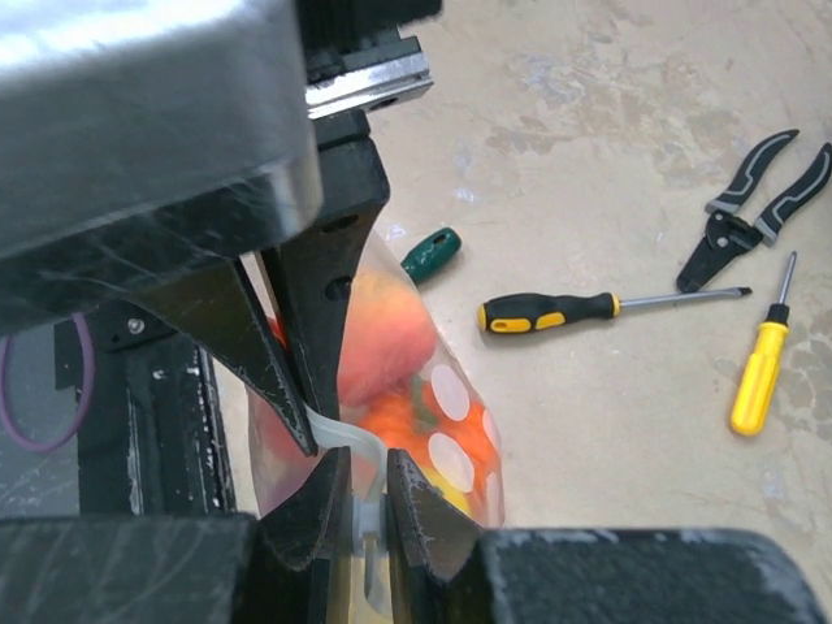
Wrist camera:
sideways offset of the yellow-handled screwdriver located at [761, 369] from fingertips: right by 26.3 centimeters
depth at the yellow-and-black-handled screwdriver located at [524, 312]: 41.3 centimeters
remaining stroke from the jaw tips to the yellow-handled screwdriver located at [761, 369]: 17.0 centimeters
the yellow-and-black-handled screwdriver located at [524, 312] left or right of hand: right
